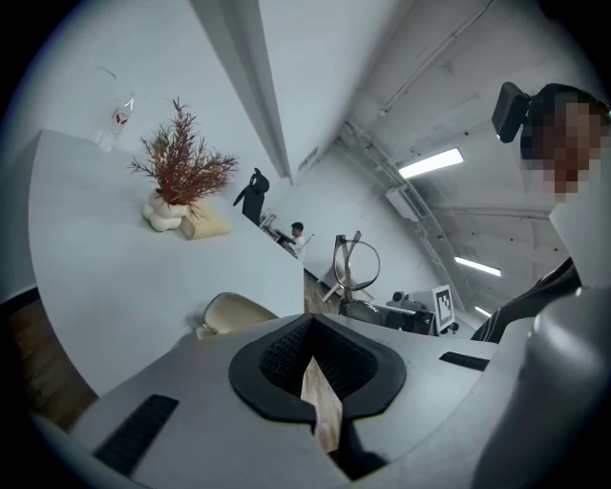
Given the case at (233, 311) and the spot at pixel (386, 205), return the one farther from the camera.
The spot at pixel (386, 205).

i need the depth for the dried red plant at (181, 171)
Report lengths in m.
~0.2m.

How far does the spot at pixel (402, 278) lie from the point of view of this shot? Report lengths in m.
~4.0m.

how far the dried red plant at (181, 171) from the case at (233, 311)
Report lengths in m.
~0.3m.

